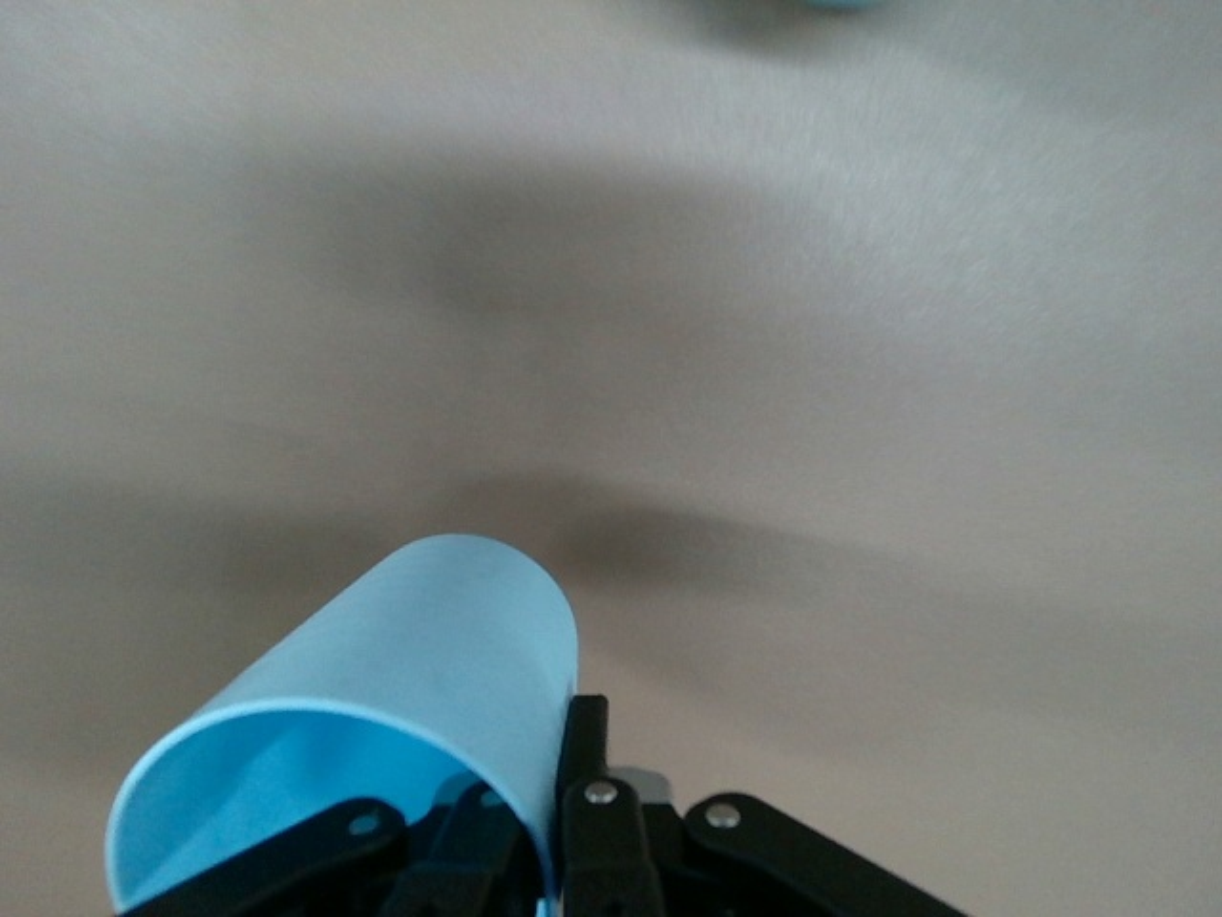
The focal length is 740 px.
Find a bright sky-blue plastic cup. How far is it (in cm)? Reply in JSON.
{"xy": [430, 677], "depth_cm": 11.9}
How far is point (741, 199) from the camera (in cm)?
19.4
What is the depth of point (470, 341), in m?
0.215
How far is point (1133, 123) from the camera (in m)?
0.178
